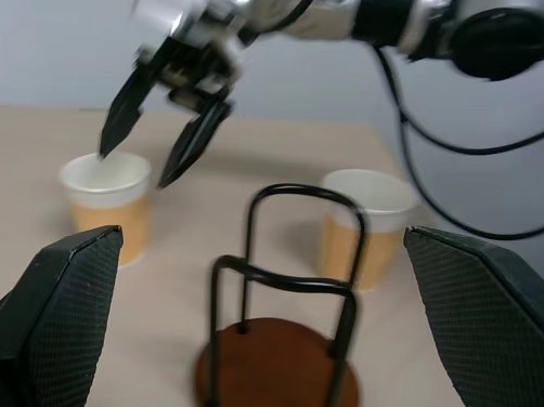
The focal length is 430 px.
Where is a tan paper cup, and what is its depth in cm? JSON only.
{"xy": [95, 198], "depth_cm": 33.5}
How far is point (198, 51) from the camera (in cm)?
29.7
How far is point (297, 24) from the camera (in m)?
0.329
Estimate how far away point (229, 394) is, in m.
0.260
